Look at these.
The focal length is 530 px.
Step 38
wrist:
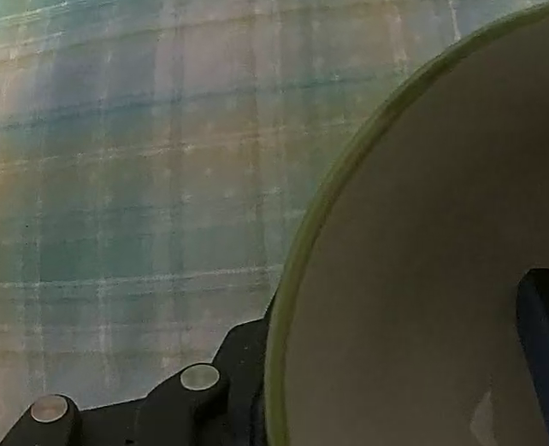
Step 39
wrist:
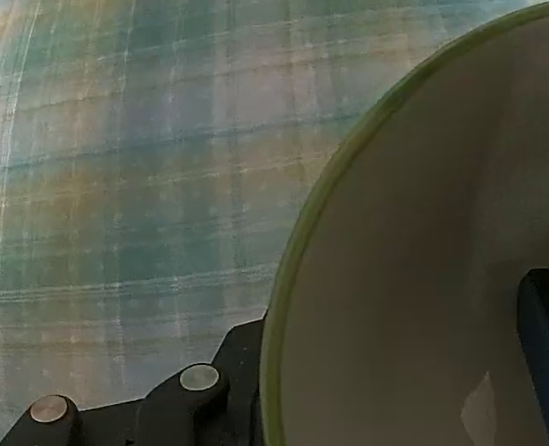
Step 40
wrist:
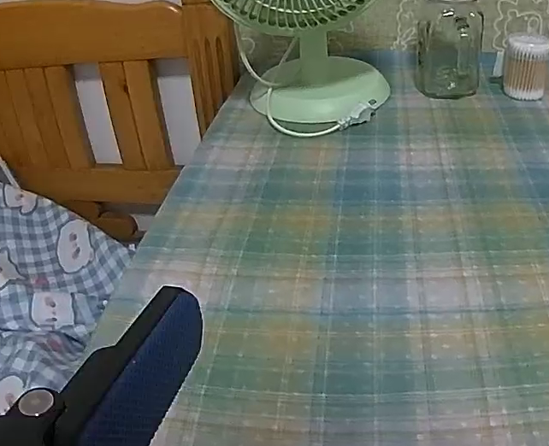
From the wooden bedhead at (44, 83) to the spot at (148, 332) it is 87.2 centimetres.
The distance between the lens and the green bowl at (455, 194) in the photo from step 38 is 10.0 centimetres.
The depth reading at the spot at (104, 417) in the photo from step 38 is 8.5 centimetres.
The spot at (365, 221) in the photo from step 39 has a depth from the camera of 8.4 centimetres.
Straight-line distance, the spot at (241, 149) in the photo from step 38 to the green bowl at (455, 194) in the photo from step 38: 10.9 centimetres.
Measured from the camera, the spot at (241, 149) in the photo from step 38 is 19.6 centimetres away.
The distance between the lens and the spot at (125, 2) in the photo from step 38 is 22.1 centimetres.
